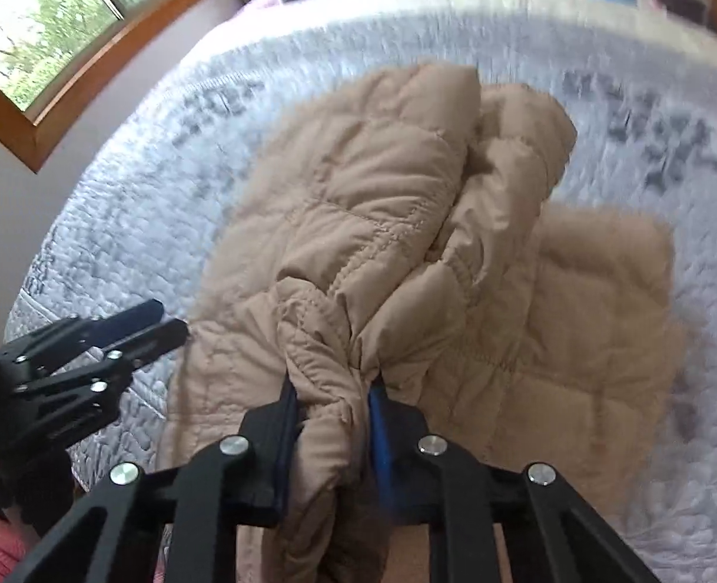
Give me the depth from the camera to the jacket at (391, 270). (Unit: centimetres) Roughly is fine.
11 centimetres
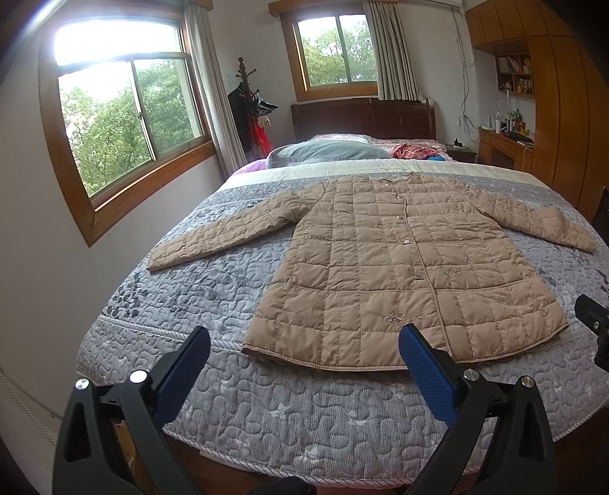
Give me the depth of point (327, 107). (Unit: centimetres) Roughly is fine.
240 centimetres
